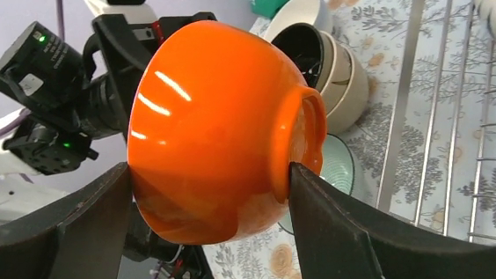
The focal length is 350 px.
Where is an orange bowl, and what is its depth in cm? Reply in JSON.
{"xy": [227, 112], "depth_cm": 13.8}
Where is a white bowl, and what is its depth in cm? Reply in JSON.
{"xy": [305, 7], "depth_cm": 53.4}
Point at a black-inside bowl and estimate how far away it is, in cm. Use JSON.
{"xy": [299, 40], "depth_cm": 41.1}
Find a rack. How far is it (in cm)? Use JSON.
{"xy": [475, 235], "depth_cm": 24.6}
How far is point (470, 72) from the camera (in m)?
0.327
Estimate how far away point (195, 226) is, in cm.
15.0
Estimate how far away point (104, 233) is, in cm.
10.4
